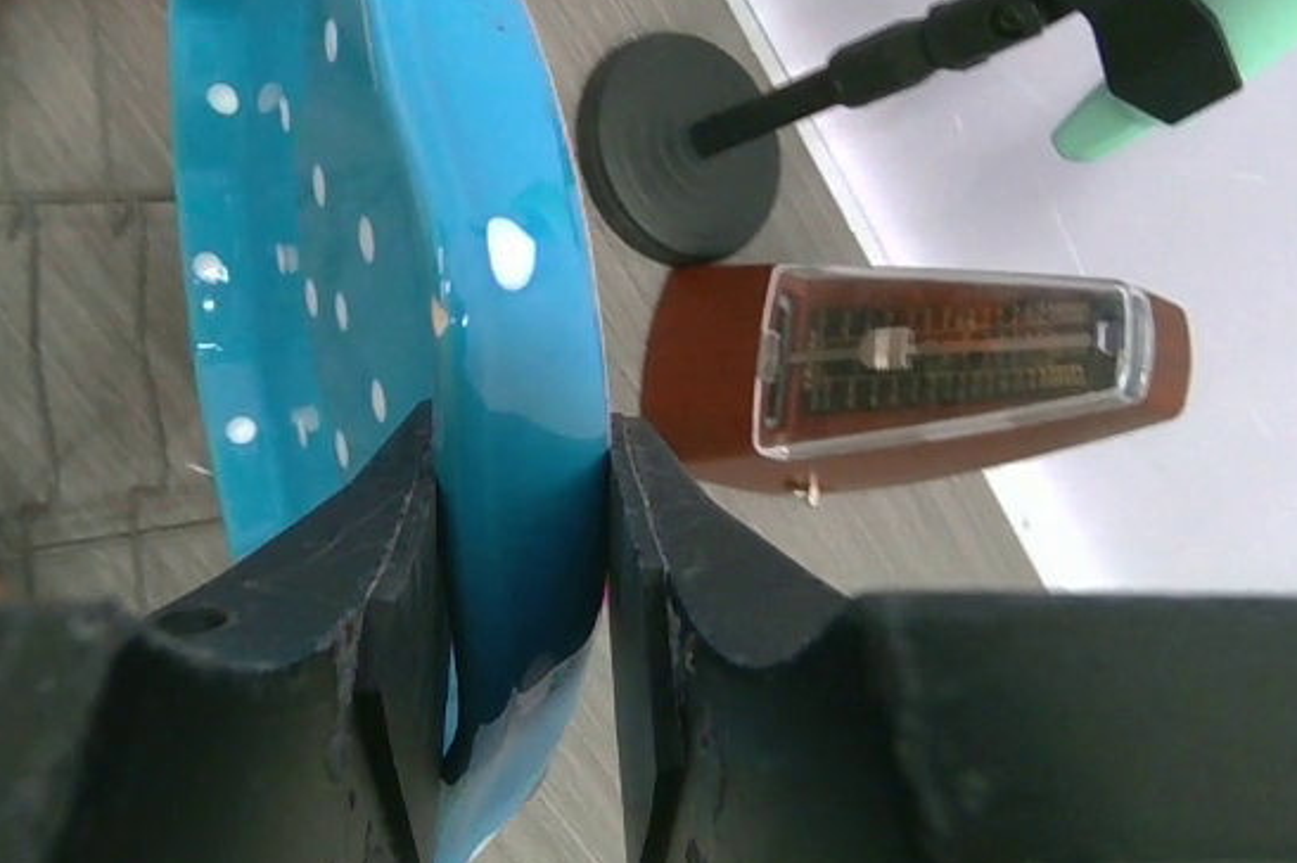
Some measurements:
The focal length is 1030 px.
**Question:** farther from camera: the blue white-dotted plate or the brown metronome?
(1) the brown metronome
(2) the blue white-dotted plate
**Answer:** (1)

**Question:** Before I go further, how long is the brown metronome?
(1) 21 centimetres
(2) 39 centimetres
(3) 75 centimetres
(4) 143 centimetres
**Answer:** (1)

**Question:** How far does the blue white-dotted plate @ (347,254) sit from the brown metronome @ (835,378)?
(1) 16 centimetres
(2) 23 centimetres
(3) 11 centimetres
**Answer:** (2)

